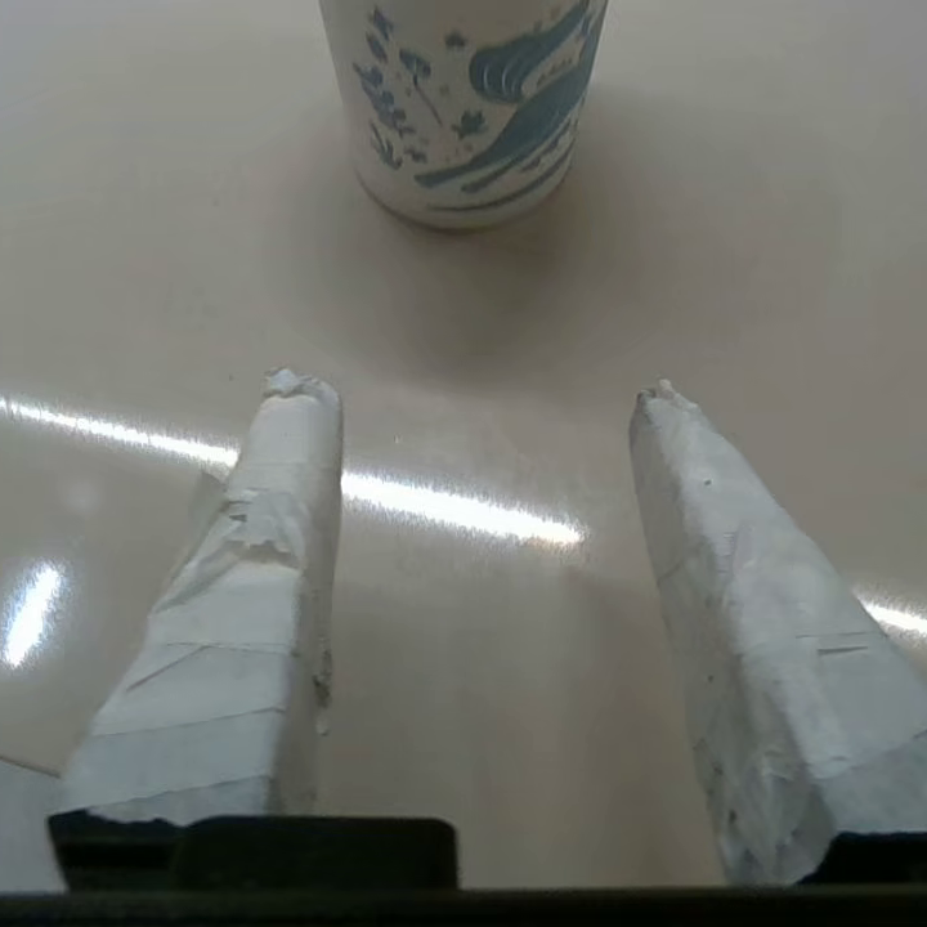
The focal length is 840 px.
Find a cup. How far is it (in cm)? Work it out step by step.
Location: (466, 117)
Edges: (346, 115), (581, 115)
Apparent size = 581 - 346 = 235 px
Real size ≈ 5.0 cm
Depth = focal length · real size / apparent size = 840 · 5.0 / 235 = 17.9 cm
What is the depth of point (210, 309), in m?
0.196
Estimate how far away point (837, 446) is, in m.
0.174
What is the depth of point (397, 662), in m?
0.162
